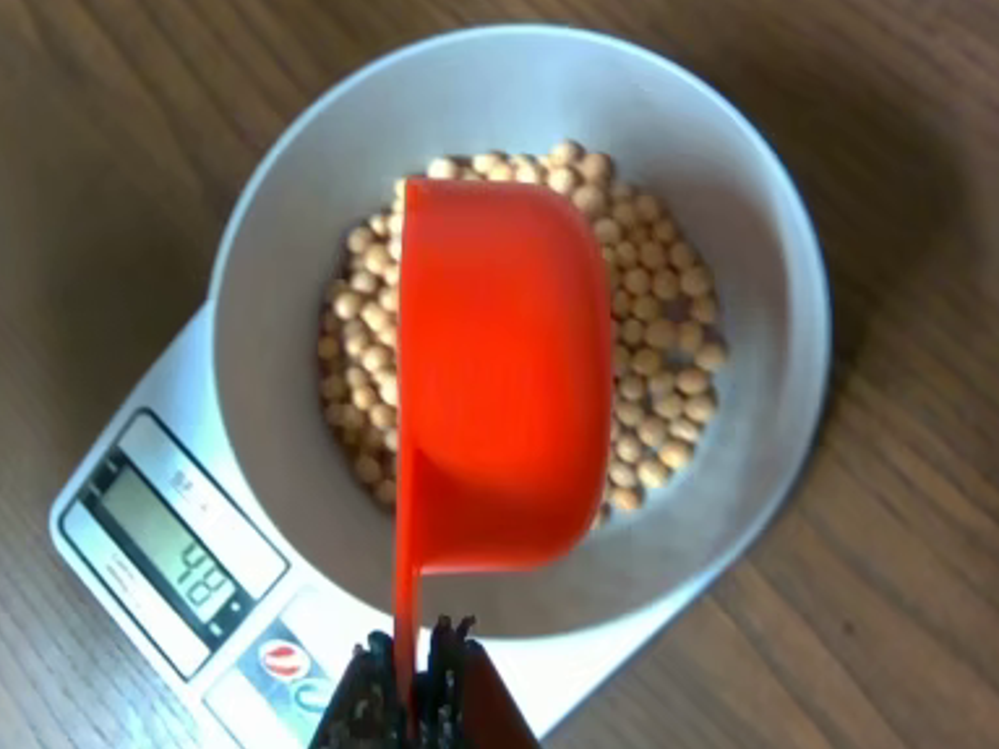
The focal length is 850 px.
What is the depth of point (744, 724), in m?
0.23
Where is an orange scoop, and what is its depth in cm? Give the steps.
Location: (520, 358)
Endpoints: (399, 436), (605, 439)
Size in pixels = √((605 - 399)² + (439 - 436)²) = 206 px
Physical size ≈ 2.6 cm
Distance = focal length · physical size / size in pixels = 850 · 2.6 / 206 = 10.7 cm
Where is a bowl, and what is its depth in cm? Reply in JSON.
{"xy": [491, 87], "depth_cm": 17.6}
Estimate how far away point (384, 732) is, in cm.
7.7
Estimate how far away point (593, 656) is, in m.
0.22
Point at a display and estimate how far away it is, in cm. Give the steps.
Location: (183, 562)
Endpoints: (111, 487), (220, 610)
Size in pixels = √((220 - 111)² + (610 - 487)²) = 164 px
Physical size ≈ 5.1 cm
Distance = focal length · physical size / size in pixels = 850 · 5.1 / 164 = 26.4 cm
